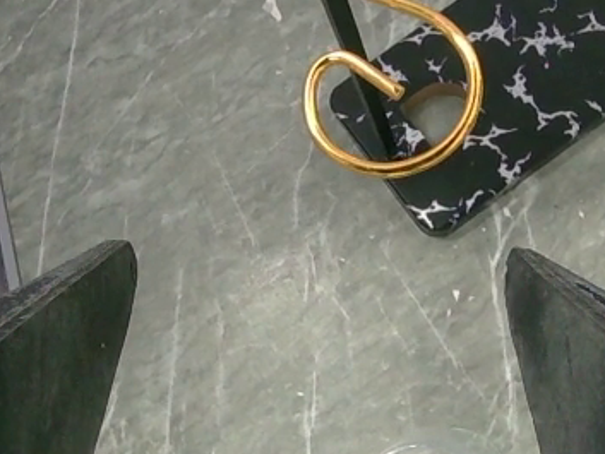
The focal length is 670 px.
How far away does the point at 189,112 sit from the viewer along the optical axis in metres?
0.553

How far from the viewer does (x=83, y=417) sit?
0.124 metres

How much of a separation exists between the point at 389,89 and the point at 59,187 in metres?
0.437

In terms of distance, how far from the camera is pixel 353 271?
18.87 inches

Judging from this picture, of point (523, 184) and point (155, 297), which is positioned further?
point (155, 297)

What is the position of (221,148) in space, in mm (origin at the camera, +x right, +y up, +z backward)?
(-64, 63, -536)

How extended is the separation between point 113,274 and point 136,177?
42.6cm

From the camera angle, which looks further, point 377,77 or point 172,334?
point 172,334

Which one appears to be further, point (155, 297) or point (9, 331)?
point (155, 297)

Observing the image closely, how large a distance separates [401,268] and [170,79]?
0.845 feet

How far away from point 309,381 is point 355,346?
1.55 inches

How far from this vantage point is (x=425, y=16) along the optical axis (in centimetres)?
20.0

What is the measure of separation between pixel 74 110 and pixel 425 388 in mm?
376

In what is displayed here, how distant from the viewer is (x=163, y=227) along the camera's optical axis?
53.1cm

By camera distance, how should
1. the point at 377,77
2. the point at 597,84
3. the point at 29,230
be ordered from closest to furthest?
1. the point at 377,77
2. the point at 597,84
3. the point at 29,230

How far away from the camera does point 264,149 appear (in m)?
0.525

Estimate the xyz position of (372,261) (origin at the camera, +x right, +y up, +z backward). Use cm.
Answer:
(5.0, -2.4, -47.8)

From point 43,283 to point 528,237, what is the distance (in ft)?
1.278

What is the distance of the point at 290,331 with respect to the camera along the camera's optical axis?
0.480 meters

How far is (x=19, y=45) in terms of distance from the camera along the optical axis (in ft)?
2.053

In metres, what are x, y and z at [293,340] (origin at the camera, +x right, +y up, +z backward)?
(-0.006, -0.079, -0.479)

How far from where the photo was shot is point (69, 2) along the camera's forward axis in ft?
2.047

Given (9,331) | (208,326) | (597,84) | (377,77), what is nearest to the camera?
(9,331)
